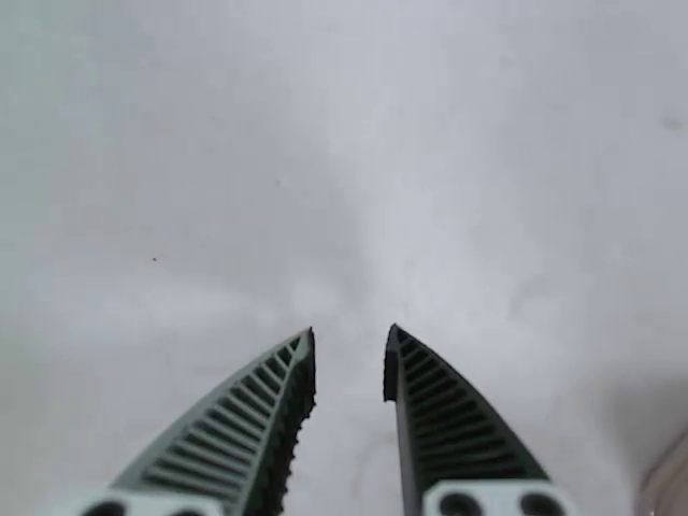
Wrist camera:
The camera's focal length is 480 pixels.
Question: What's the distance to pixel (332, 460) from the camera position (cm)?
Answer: 14.5 cm

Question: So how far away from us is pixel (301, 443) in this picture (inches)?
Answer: 5.6 in

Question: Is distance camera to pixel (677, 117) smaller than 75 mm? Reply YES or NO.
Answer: NO

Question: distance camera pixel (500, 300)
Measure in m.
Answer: 0.139 m

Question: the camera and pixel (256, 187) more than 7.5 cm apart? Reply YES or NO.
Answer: YES

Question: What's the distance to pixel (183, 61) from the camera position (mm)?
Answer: 122 mm

